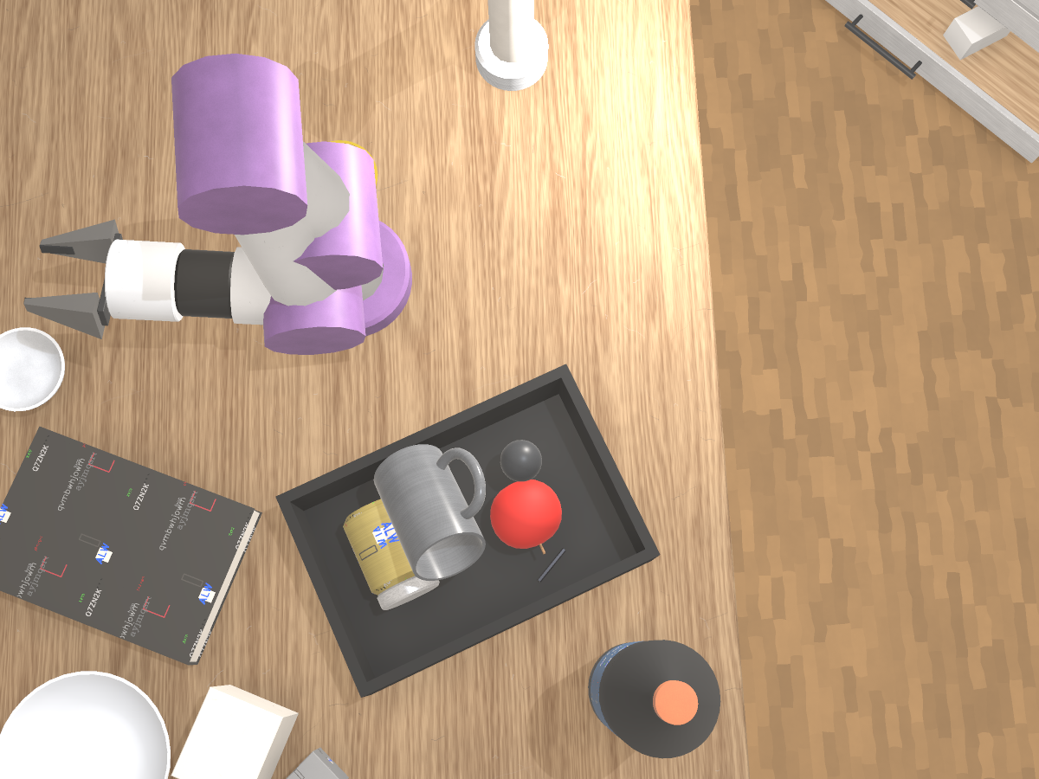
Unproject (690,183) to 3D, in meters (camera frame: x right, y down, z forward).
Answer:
(0.181, -0.218, 1.235)

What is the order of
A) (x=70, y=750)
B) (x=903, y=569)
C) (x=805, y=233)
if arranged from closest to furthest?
(x=70, y=750) → (x=903, y=569) → (x=805, y=233)

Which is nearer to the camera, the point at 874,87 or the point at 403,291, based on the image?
the point at 403,291

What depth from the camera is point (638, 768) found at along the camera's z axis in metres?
1.105

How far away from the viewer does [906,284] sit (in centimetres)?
202.9

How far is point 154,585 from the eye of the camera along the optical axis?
1.108m

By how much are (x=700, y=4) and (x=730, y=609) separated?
4.504 ft

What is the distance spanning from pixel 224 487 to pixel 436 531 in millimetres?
272

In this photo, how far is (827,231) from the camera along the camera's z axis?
2050 millimetres

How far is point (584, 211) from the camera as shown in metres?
1.228

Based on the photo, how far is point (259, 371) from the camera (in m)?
1.189

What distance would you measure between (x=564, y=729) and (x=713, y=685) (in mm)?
269

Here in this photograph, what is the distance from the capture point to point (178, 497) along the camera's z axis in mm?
1127

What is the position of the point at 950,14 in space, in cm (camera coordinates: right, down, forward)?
(78.2, -68.2, 212.2)

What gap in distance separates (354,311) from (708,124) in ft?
3.912

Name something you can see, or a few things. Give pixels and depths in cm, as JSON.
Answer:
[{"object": "ball", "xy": [520, 460], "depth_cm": 109.0}]

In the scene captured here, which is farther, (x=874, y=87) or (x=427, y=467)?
(x=874, y=87)

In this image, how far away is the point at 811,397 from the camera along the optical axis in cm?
198.4
